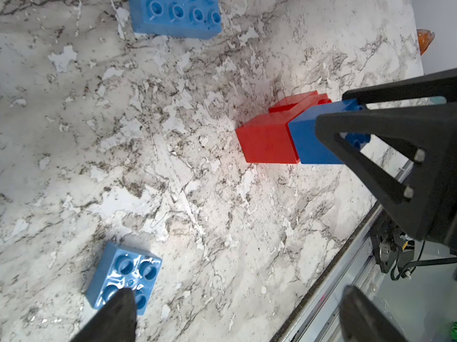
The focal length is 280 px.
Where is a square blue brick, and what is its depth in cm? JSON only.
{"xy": [314, 155], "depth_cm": 18.7}
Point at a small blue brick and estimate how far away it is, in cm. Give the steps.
Position in the image: (172, 7)
Endpoints: (129, 0), (219, 9)
Span in the image = √((219 - 129)² + (9 - 0)²) = 90 px
Real span ≈ 6.3 cm
Depth = focal length · real span / span in the image = 280 · 6.3 / 90 = 19.6 cm
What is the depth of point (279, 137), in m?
0.20
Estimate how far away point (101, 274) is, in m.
0.17
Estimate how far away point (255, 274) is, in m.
0.26
